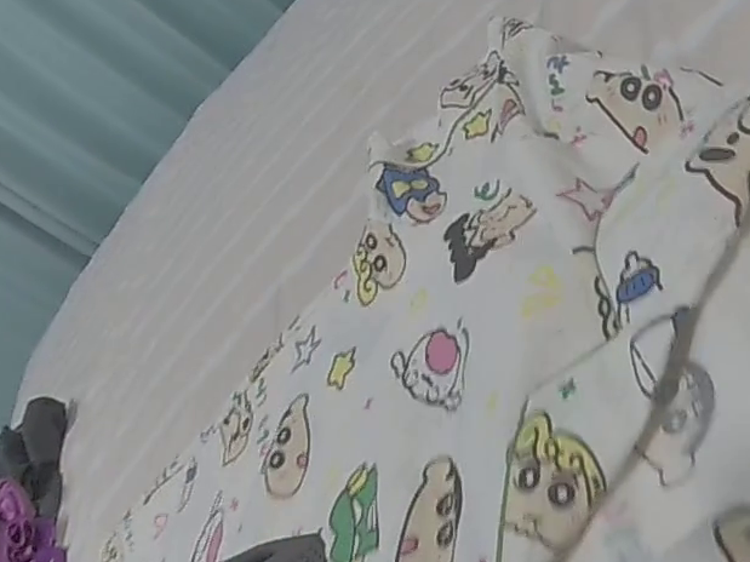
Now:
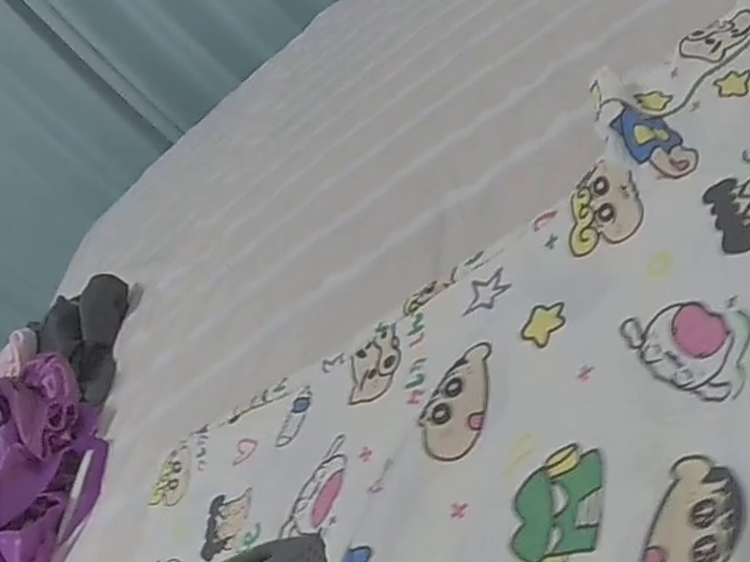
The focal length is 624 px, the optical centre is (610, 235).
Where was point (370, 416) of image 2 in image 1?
[236, 472]
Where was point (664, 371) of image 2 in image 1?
[420, 391]
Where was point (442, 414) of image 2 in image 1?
[278, 460]
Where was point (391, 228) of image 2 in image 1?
[248, 307]
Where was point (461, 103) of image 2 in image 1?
[297, 181]
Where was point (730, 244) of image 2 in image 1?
[459, 273]
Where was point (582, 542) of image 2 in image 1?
[370, 543]
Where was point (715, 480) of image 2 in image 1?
[452, 475]
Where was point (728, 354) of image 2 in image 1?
[459, 368]
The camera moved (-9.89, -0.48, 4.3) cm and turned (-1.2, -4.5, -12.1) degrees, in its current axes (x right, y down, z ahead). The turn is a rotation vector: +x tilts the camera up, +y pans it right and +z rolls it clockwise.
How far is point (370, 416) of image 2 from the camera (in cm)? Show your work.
Match in image 1: (236, 472)
Lens distortion: too large to triangulate
Depth ≈ 30.9 cm
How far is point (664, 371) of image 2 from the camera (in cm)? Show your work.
Match in image 1: (420, 391)
Lens distortion: too large to triangulate
Depth ≈ 23.8 cm
